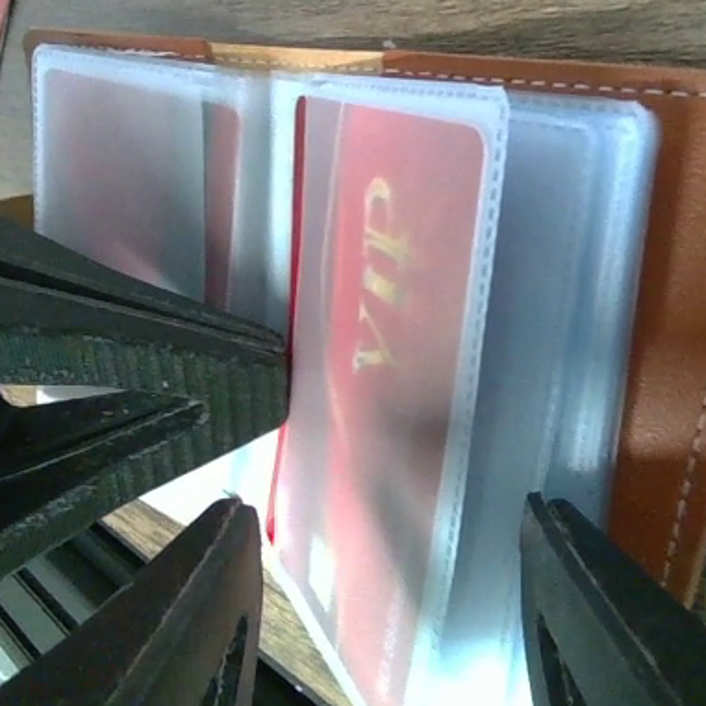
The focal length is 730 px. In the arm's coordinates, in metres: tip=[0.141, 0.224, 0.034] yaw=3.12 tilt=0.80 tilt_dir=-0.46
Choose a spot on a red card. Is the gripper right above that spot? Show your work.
Red card: at (382, 301)
Where the gripper would land: (404, 535)
Error right in the image: about -0.007 m
Error up in the image: about 0.031 m
Image right, in the arm's axes = (cos(yaw), sin(yaw)) = (cos(3.12), sin(3.12)) = (-1.000, 0.022)
Image up, in the arm's axes = (-sin(yaw), cos(yaw)) = (-0.022, -1.000)
Move = error right * image right + error up * image up = -0.007 * (-1.000, 0.022) + 0.031 * (-0.022, -1.000) = (0.006, -0.031) m
Target = tip + move = (0.141, 0.224) + (0.006, -0.031) = (0.147, 0.193) m
Length of the move = sqrt(0.006^2 + (-0.031)^2) = 0.032 m
Lined up (within 0.02 m)? 0.032 >= 0.02, so no
